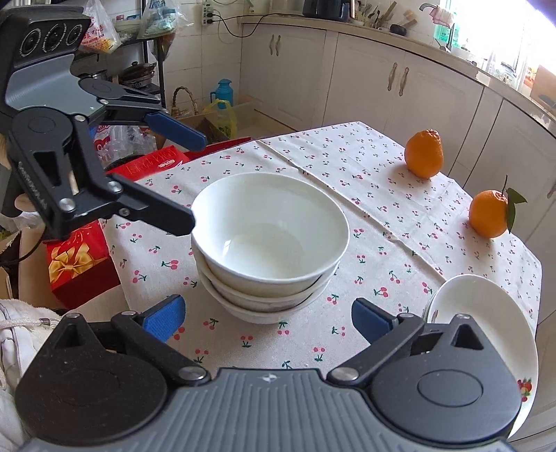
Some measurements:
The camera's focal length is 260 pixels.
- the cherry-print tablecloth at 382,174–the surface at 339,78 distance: 100.2cm
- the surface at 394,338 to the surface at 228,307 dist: 12.1cm
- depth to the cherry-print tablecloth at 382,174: 41.4cm
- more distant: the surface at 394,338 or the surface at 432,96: The surface at 432,96
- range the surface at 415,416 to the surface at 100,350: 8.1cm
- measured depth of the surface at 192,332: 20.5cm
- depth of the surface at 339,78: 110.7cm
